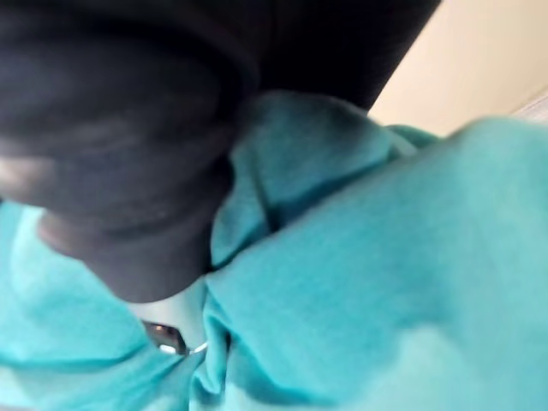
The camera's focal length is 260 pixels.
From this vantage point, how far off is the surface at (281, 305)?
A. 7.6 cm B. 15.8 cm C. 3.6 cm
A.
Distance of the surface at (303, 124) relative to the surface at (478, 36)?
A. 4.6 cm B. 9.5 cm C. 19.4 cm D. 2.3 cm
C.
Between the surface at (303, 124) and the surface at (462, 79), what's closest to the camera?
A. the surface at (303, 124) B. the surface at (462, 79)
A.
